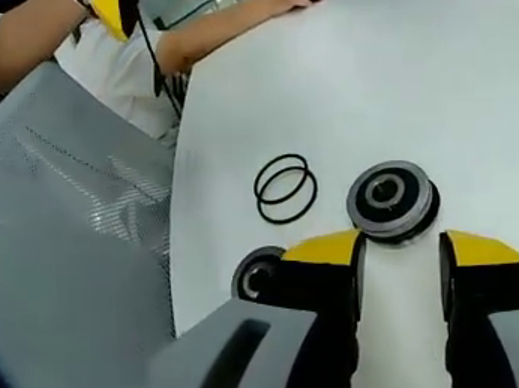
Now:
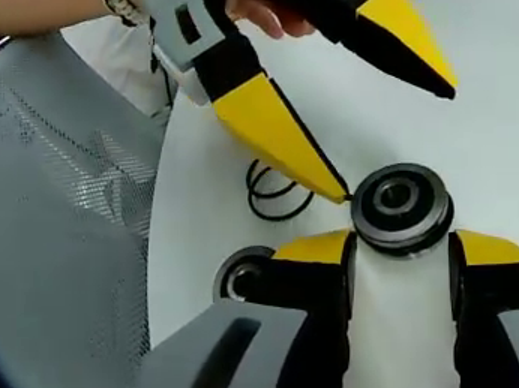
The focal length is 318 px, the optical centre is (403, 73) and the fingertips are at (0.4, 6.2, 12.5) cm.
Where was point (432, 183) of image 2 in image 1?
[417, 177]
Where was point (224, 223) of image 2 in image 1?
[237, 228]
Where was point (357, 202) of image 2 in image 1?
[352, 199]
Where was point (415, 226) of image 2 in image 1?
[404, 216]
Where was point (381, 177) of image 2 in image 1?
[371, 175]
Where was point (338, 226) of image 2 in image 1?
[341, 227]
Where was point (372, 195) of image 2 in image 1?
[364, 191]
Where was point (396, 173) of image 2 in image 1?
[385, 170]
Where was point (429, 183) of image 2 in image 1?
[415, 177]
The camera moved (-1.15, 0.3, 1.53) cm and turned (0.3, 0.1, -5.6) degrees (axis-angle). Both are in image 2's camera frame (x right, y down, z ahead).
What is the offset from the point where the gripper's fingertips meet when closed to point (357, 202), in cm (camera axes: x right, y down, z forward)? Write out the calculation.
In image 1: (352, 199)
Lens distortion: too large to triangulate
Estimated depth ~ 13.1 cm
Right of the camera ~ -2.0 cm
Down from the camera ~ 5.7 cm
From the fingertips = (right, down, depth) - fingertips = (-2.0, 5.7, 13.1) - (0.4, 6.2, 12.5) = (-2.4, -0.5, 0.6) cm
Between the fingers? maybe
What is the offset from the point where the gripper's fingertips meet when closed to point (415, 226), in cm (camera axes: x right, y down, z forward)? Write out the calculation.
In image 1: (404, 216)
Lens distortion: too large to triangulate
Estimated depth ~ 11.5 cm
Right of the camera ~ 0.5 cm
Down from the camera ~ 6.1 cm
From the fingertips = (right, down, depth) - fingertips = (0.5, 6.1, 11.5) - (0.4, 6.2, 12.5) = (0.1, -0.1, -1.0) cm
Between the fingers? yes
